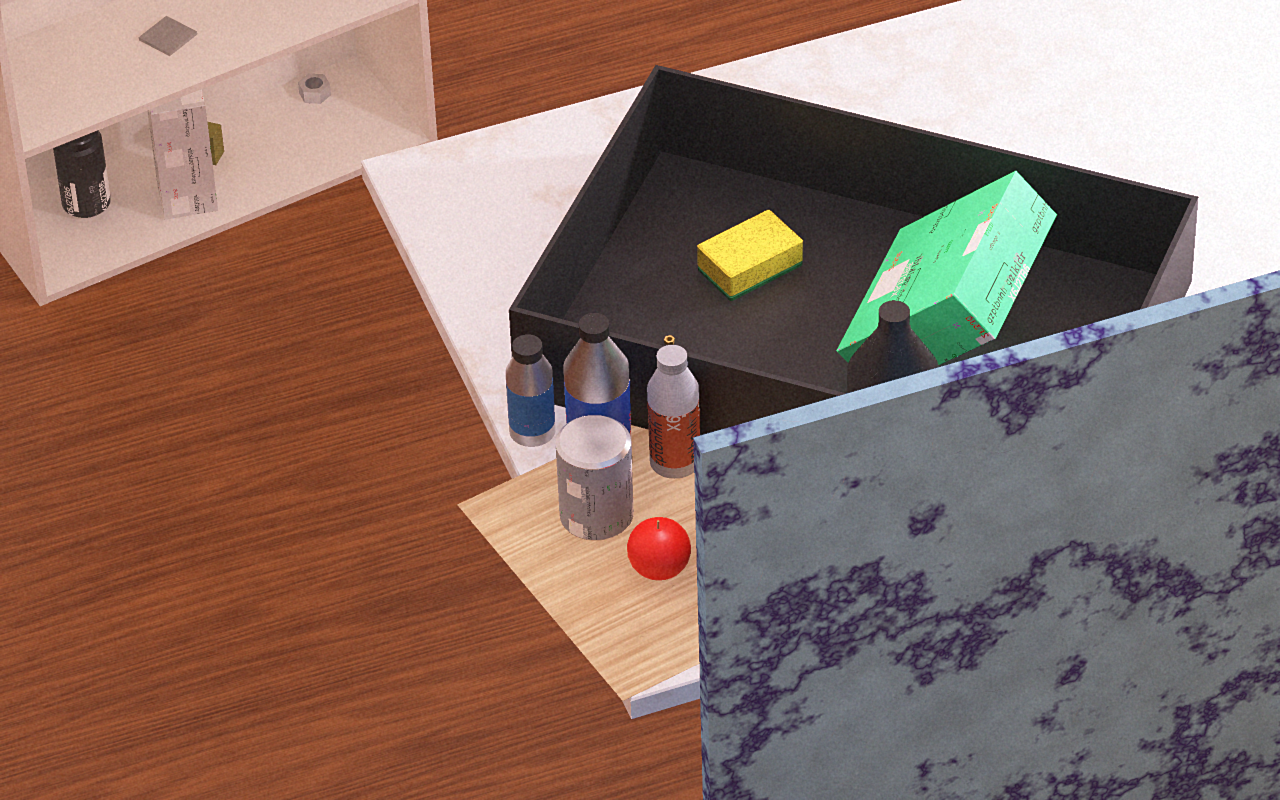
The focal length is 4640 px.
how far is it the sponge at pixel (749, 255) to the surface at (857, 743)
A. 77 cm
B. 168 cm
A.
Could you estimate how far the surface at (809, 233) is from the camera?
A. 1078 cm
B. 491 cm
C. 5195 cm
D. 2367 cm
B.
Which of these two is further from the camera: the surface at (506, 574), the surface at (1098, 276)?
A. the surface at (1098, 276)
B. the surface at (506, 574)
B.
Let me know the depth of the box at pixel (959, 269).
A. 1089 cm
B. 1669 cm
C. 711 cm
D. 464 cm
D.
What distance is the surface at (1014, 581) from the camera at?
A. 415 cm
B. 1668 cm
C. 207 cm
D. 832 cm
A.
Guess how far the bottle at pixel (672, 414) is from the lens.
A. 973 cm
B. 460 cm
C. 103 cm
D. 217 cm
B.
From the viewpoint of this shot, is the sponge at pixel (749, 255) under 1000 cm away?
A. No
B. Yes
B.
